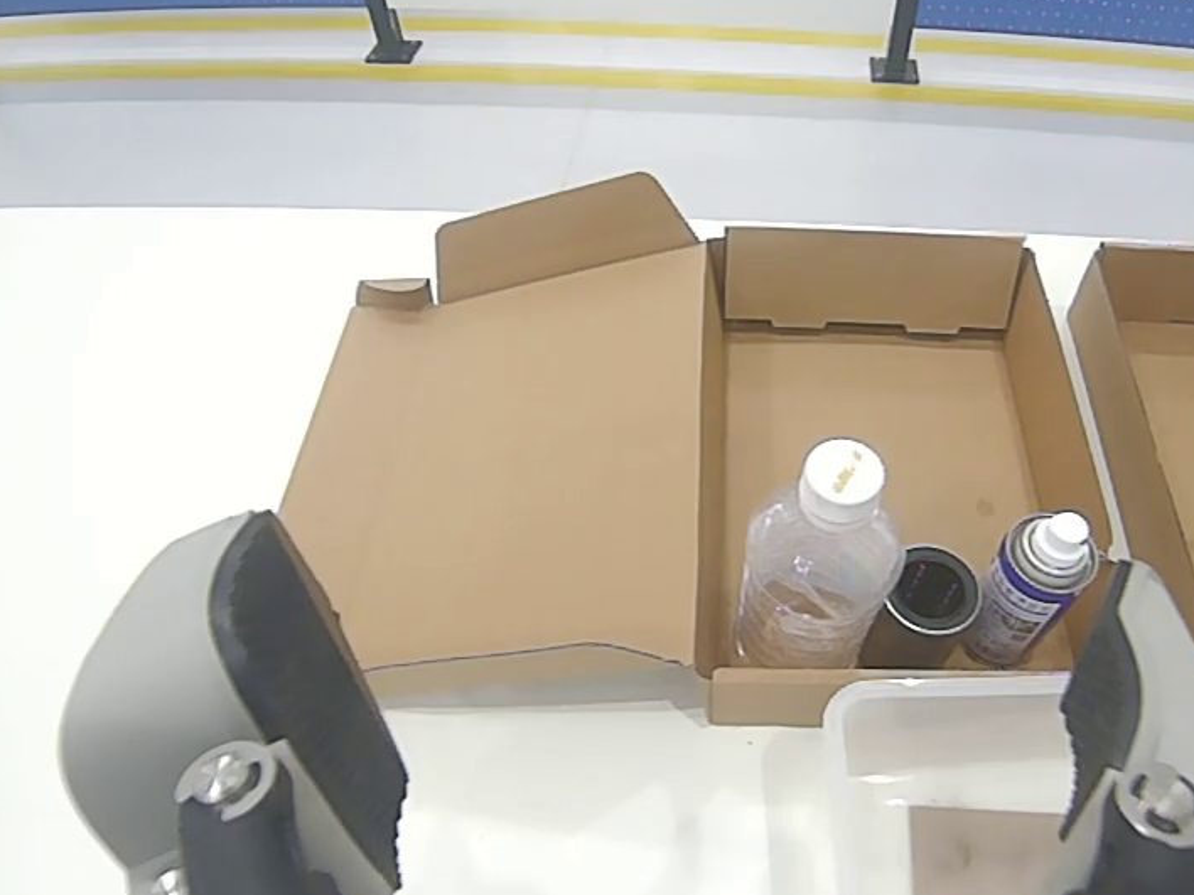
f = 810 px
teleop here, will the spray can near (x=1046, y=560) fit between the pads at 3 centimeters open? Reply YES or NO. NO.
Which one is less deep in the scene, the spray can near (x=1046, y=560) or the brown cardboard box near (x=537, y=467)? The spray can is closest.
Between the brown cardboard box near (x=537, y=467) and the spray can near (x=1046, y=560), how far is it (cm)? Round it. They're about 28 centimeters apart.
